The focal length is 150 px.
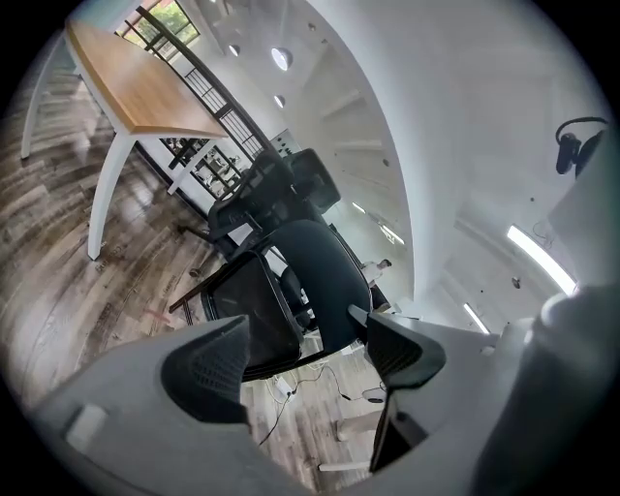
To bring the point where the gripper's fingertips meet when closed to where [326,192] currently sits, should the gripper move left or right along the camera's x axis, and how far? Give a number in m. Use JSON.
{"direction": "right", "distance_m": 0.077}

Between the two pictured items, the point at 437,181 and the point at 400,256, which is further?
the point at 400,256

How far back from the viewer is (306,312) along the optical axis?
1.188m

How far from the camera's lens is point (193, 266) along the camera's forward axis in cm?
93.7

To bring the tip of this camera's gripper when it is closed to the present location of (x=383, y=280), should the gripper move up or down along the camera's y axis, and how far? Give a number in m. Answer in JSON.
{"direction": "down", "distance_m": 1.272}

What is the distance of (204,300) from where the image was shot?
609 mm

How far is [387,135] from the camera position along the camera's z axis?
1.317m

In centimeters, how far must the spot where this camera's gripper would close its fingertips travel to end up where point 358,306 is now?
31.2

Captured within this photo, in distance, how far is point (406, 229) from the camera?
2.346 m

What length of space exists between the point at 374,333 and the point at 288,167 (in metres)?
0.731

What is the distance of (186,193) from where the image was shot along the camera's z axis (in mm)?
1125

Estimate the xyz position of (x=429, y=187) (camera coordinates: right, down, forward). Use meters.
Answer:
(1.843, -0.892, 1.772)

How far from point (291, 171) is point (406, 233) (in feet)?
8.574

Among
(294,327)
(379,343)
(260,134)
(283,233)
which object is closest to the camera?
(379,343)

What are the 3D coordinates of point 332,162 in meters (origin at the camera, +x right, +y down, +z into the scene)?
(1.070, -3.811, 6.081)

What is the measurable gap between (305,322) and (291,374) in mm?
683

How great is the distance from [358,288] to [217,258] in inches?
51.45

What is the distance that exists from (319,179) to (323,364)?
2.192 metres

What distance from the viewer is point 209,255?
1.161 m

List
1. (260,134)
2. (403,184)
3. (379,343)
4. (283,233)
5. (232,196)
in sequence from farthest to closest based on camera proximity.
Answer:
(403,184), (260,134), (232,196), (283,233), (379,343)

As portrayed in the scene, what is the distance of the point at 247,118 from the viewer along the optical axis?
100.0 cm

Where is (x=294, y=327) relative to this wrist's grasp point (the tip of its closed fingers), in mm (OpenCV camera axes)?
(-54, 195, 293)

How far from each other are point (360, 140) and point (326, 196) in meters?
5.095

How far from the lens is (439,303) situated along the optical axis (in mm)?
3621

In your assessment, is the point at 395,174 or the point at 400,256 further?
the point at 400,256

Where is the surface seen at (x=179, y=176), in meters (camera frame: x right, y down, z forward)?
(-1.130, -0.601, 0.951)

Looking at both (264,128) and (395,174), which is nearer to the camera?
(395,174)
